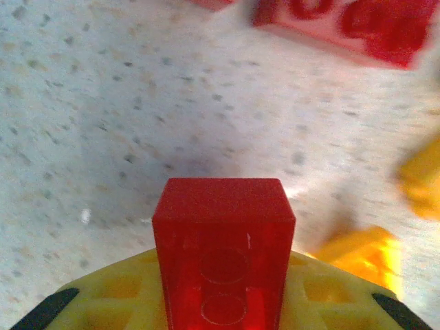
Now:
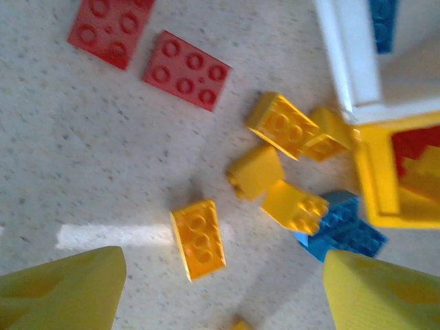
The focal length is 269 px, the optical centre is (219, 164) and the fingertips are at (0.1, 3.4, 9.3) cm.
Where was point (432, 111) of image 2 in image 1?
out of view
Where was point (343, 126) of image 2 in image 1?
out of view
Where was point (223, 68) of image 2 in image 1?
out of view
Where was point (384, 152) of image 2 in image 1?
out of view
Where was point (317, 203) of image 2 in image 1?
out of view
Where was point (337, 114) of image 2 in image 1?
out of view
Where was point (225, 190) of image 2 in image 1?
[391, 202]
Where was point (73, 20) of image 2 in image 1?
out of view
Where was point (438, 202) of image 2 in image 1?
out of view
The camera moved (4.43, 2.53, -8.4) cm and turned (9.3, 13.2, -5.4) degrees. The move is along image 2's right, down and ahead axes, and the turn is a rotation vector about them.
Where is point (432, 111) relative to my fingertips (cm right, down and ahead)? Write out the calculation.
Same point in image 1: out of view, so can't triangulate
Depth ≈ 18.2 cm
Right of the camera ≈ 14.6 cm
Down from the camera ≈ -3.7 cm
Offset = (right, down, depth) − fingertips = (14.6, -3.7, 18.2) − (0.1, 3.4, 9.3) = (14.5, -7.1, 8.9) cm
Would closing now pinch that exact spot? no
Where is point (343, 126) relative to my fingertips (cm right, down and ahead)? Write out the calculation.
Same point in image 1: out of view, so can't triangulate
Depth ≈ 22.0 cm
Right of the camera = (x − centre x) × depth / focal length = (343 − 219) × 22.0 / 269 = 10.1 cm
Down from the camera = (y − centre y) × depth / focal length = (126 − 164) × 22.0 / 269 = -3.1 cm
Offset = (right, down, depth) − fingertips = (10.1, -3.1, 22.0) − (0.1, 3.4, 9.3) = (10.0, -6.5, 12.7) cm
Would closing now pinch that exact spot? no
